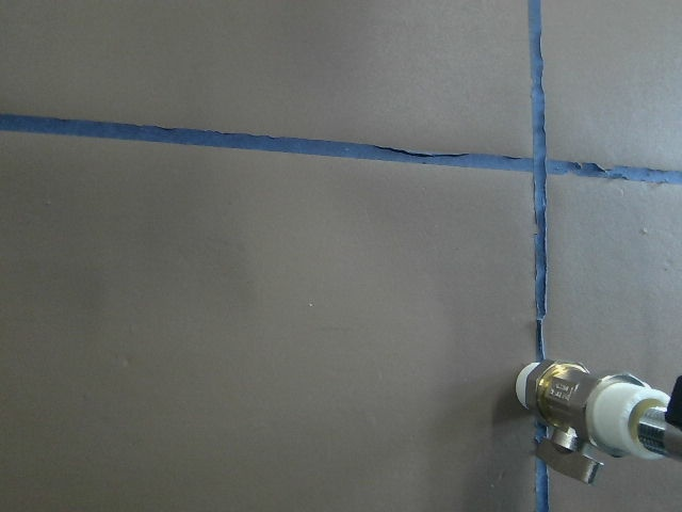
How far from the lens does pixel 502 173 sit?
338 mm

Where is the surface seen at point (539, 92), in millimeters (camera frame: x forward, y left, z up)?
(349, -139, 117)

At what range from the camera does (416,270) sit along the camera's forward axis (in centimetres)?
32.1

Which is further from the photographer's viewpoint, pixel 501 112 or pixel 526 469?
pixel 501 112

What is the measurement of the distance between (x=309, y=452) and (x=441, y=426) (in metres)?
0.085

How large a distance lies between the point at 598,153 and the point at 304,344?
24.6cm

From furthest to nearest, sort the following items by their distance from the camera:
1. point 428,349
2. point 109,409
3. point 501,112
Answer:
point 501,112
point 428,349
point 109,409

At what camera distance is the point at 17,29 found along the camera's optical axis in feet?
0.964

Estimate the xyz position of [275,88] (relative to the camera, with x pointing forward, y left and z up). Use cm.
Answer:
(31.7, 4.2, 10.9)

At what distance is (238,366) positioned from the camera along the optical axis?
0.974 feet

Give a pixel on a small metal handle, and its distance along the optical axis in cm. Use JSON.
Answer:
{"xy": [569, 453], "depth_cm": 26.7}

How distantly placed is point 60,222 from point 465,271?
250 mm

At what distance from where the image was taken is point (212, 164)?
1.003 ft

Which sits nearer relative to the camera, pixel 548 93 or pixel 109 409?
pixel 109 409

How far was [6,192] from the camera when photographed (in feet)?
0.933

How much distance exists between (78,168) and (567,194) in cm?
31.7

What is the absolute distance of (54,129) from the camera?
0.957 ft

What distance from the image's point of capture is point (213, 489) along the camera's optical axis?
28.8 centimetres
